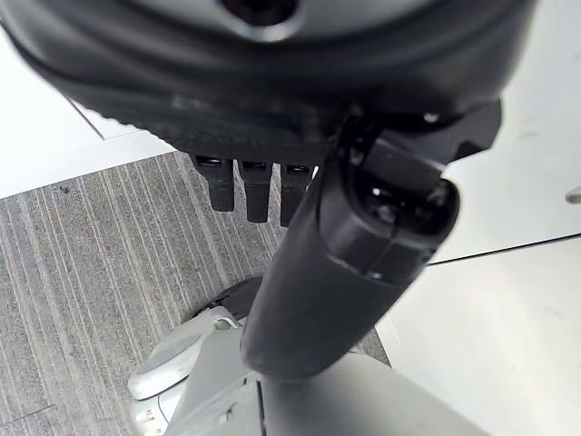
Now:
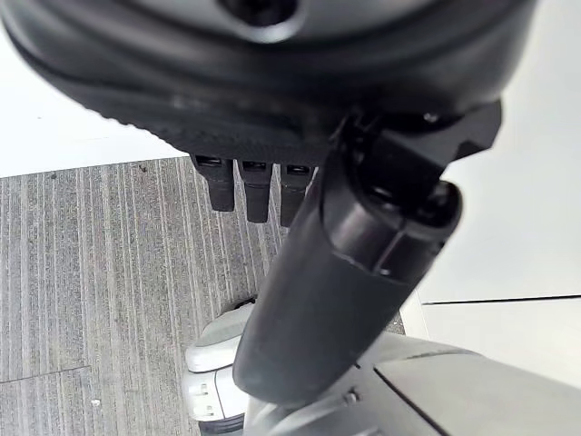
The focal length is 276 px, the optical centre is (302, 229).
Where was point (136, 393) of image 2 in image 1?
[110, 420]
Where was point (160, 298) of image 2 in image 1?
[113, 322]
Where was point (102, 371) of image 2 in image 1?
[68, 406]
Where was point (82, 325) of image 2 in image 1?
[36, 366]
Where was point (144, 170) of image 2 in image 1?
[67, 191]
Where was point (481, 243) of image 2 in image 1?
hidden
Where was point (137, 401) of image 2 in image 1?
[112, 427]
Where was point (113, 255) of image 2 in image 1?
[52, 288]
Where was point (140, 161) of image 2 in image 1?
[60, 182]
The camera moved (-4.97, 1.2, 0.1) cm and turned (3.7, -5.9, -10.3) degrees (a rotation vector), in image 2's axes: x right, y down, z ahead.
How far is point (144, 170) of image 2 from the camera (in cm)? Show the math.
Match in image 1: (67, 191)
Lens distortion: small
Without the rotation = (67, 191) rotated by (-3.7, 5.9, 10.3) degrees = (122, 176)
Shift in x = 122 - 144 = -22 px
Pixels from centre = 122 - 302 = -180 px
Depth = (focal length · move right - pixels from centre · move ahead) / shift = (276 · (-4.97) - (-180) · 0.1) / (-22) = (-1371.72 - (-18)) / (-22) = -1353.72 / (-22) = 61.5 cm
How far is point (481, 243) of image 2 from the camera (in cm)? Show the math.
Match in image 1: hidden, so can't triangulate
Depth ≈ 35.9 cm
